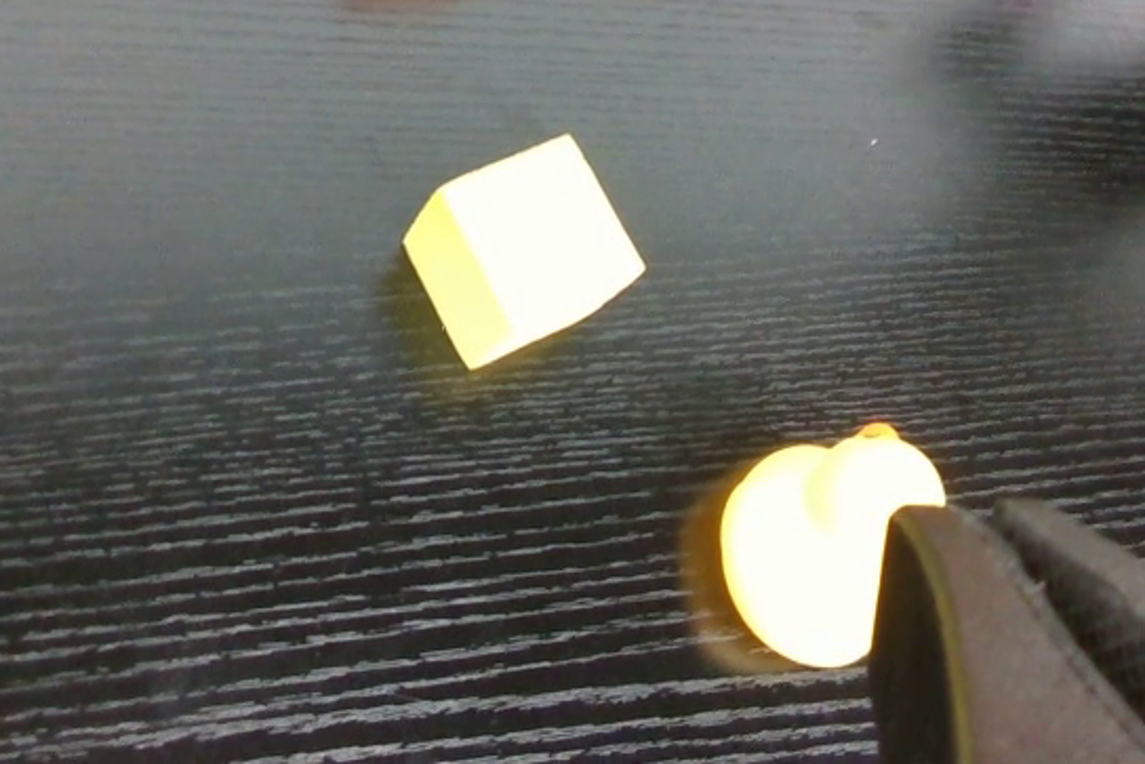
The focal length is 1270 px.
How wide is the yellow cube seen at column 518, row 247 from the gripper's point of view?
roughly 1.9 inches
